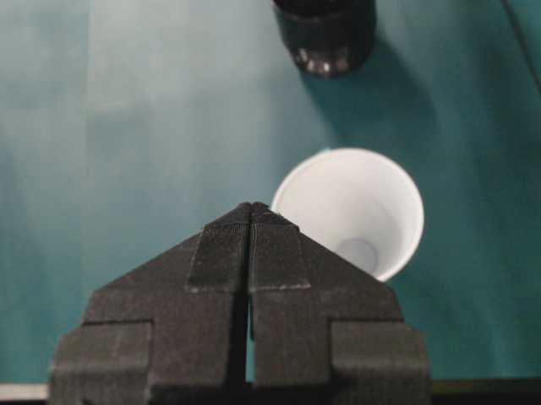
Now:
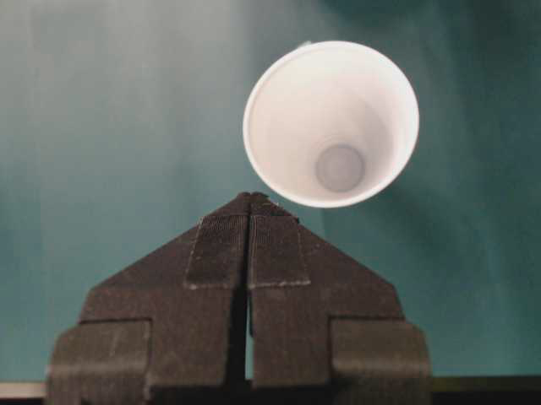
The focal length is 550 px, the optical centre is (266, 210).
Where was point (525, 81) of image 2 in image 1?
[518, 165]
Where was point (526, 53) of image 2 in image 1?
[517, 141]
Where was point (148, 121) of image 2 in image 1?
[178, 202]
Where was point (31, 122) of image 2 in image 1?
[74, 204]
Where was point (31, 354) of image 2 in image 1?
out of view
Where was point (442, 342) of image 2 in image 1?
out of view
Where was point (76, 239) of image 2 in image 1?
hidden
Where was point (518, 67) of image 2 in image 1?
[511, 154]
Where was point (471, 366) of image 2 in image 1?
out of view
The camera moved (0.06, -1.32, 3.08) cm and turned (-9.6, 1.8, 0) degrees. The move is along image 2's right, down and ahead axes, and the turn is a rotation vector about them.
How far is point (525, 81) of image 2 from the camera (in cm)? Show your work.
Same point in image 1: (518, 165)
Lens distortion: small
With the camera's turn undone = (518, 165) rotated by (9.6, -1.8, 0) degrees = (504, 71)
Parallax in x = 504 - 525 = -21 px
Pixels from centre = 504 - 266 = 238 px
Depth = (focal length · move right - pixels from centre · move ahead) / parallax = (550 · 0.06 - 238 · 3.08) / (-21) = (33 - 733.04) / (-21) = -700.04 / (-21) = 33.3 cm
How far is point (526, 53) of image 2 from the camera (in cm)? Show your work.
Same point in image 1: (517, 141)
Lens distortion: small
With the camera's turn undone = (517, 141) rotated by (9.6, -1.8, 0) degrees = (505, 46)
Parallax in x = 505 - 526 = -21 px
Pixels from centre = 505 - 266 = 239 px
Depth = (focal length · move right - pixels from centre · move ahead) / parallax = (550 · 0.06 - 239 · 3.08) / (-21) = (33 - 736.12) / (-21) = -703.12 / (-21) = 33.5 cm
